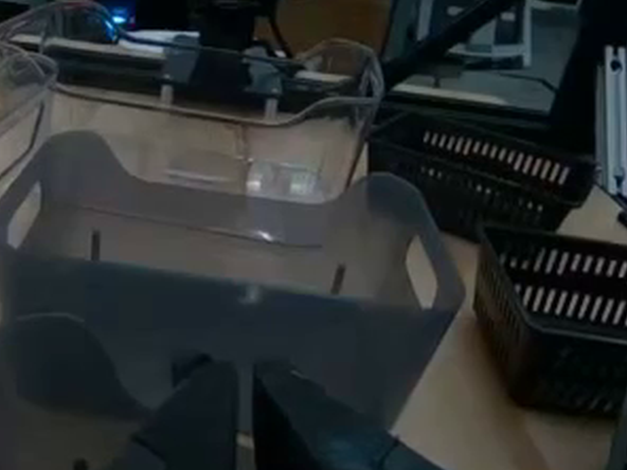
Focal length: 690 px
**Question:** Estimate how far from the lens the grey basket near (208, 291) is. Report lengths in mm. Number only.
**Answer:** 266

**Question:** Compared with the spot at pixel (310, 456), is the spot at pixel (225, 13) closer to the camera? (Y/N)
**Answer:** N.

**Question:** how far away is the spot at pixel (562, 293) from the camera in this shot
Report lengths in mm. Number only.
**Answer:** 444

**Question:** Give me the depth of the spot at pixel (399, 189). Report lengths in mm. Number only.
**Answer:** 394

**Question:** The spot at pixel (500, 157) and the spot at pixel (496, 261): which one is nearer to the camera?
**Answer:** spot at pixel (496, 261)

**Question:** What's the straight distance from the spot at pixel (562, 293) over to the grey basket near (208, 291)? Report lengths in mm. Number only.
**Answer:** 260

